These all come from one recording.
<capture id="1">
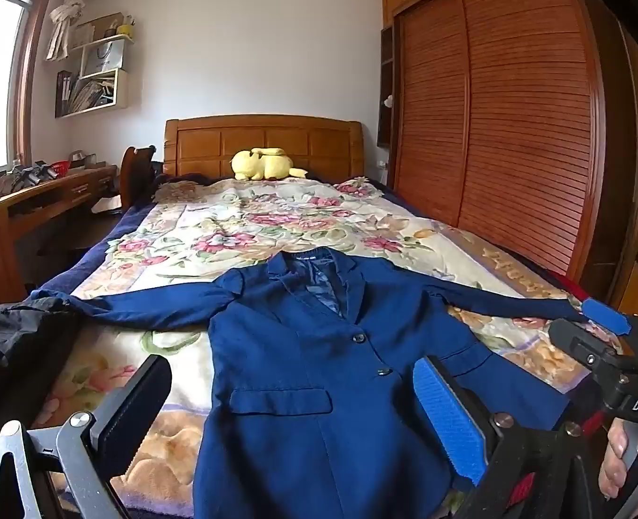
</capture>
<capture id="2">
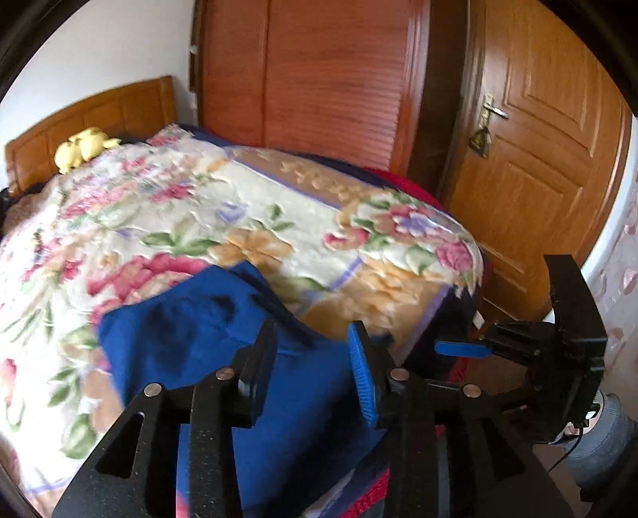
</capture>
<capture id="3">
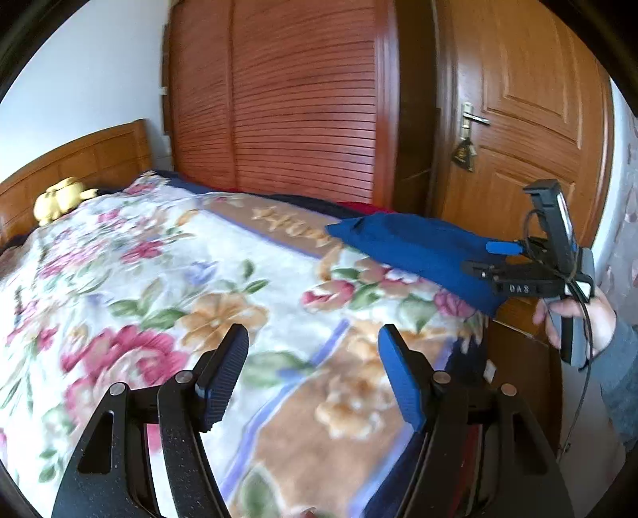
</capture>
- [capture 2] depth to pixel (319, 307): 0.36 metres.
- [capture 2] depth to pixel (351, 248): 0.46 metres.
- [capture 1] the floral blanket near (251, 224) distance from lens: 1.07 metres.
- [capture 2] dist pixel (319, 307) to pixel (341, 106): 0.69 metres.
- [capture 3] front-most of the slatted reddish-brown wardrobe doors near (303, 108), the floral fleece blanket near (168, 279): The floral fleece blanket.
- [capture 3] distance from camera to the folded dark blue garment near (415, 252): 0.41 metres.
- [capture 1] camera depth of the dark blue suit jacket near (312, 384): 0.36 metres.
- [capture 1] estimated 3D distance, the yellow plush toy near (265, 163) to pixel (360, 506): 1.72 metres.
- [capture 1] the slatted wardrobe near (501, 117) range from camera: 0.89 metres.
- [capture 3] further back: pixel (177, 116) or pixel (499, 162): Pixel (177, 116).
